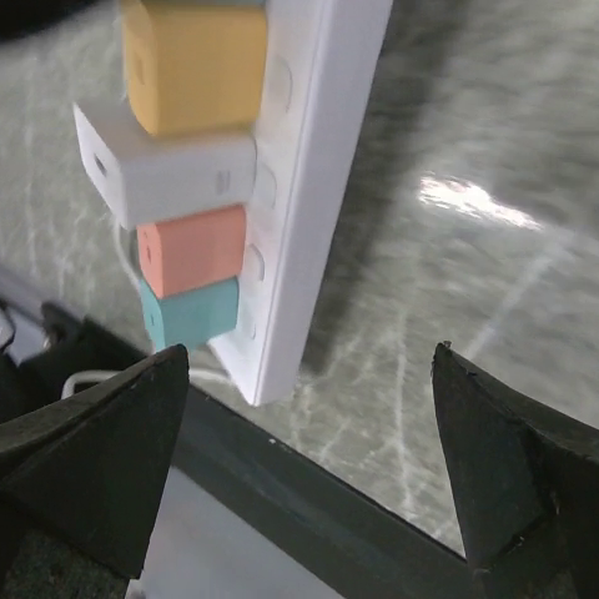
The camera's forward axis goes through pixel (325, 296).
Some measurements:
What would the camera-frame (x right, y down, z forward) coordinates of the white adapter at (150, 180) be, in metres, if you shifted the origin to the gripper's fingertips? -0.055, -0.059, 0.020
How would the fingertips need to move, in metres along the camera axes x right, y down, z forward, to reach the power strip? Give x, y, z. 0.005, -0.097, 0.002
